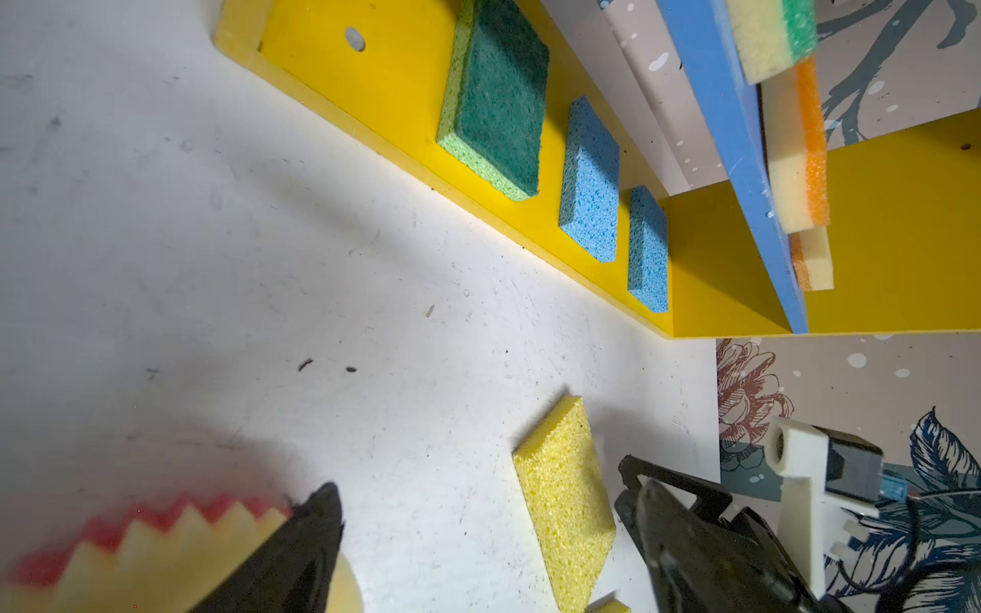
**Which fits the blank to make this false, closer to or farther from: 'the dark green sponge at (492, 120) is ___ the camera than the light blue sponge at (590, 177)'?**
farther from

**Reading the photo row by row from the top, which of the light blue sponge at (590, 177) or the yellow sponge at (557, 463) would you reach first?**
the light blue sponge

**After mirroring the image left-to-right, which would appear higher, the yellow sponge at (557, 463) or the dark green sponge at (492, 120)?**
the dark green sponge

